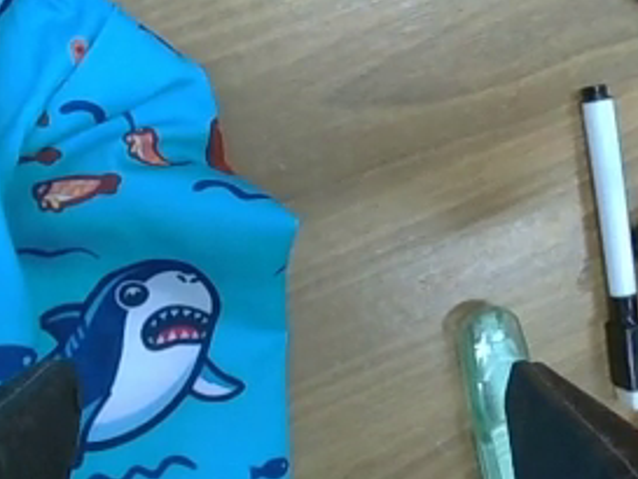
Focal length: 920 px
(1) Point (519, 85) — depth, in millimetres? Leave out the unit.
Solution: 300
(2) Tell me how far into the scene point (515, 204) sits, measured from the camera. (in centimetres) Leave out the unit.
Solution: 30.4
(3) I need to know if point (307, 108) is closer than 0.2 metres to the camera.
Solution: No.
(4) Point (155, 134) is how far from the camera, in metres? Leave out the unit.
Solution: 0.243
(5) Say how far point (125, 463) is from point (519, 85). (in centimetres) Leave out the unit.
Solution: 17.1
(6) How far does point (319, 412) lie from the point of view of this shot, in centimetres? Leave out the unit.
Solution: 29.5
